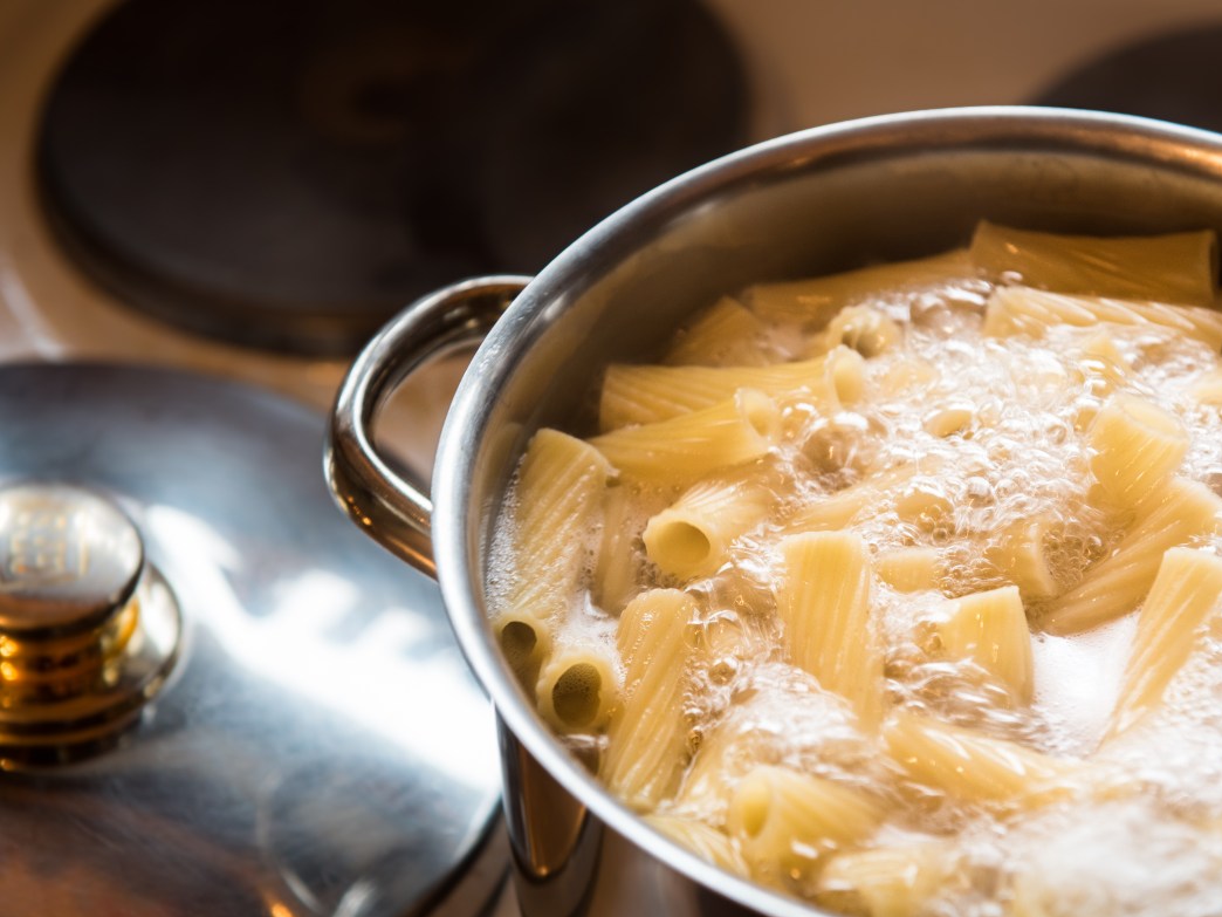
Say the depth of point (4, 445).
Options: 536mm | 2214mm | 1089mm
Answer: 536mm
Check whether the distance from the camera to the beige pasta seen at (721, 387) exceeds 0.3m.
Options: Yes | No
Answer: Yes
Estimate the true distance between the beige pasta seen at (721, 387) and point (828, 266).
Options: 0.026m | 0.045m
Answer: 0.045m
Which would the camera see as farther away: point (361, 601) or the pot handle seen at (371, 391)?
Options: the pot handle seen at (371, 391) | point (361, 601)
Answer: point (361, 601)
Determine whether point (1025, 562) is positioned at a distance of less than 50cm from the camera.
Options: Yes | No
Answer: Yes
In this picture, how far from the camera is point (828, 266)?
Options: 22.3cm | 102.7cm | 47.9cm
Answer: 47.9cm
